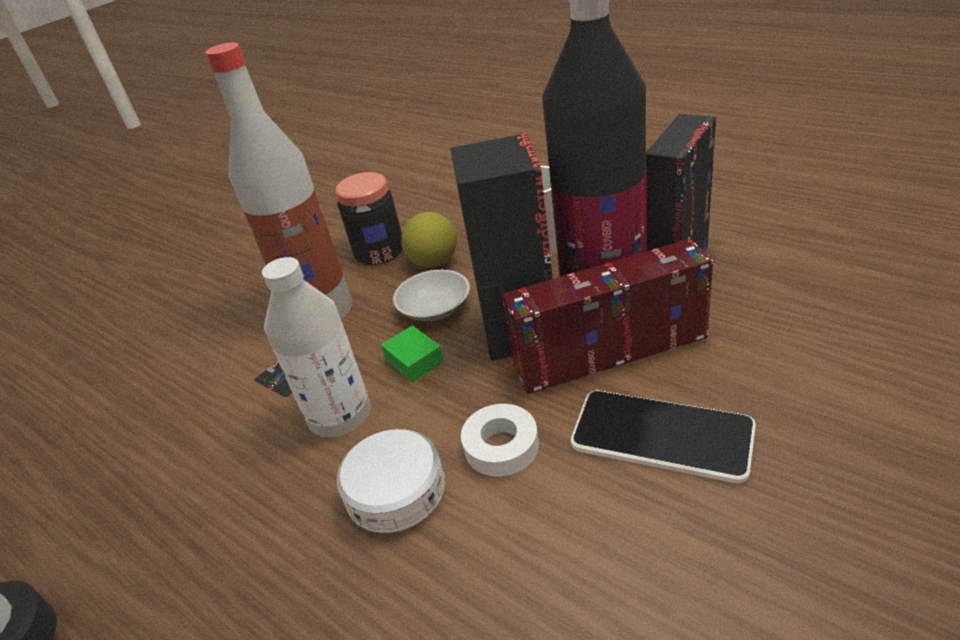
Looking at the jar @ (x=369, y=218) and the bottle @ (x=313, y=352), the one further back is the jar.
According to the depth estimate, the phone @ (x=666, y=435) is 57 centimetres from the camera.
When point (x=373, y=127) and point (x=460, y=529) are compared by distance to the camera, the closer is point (x=460, y=529).
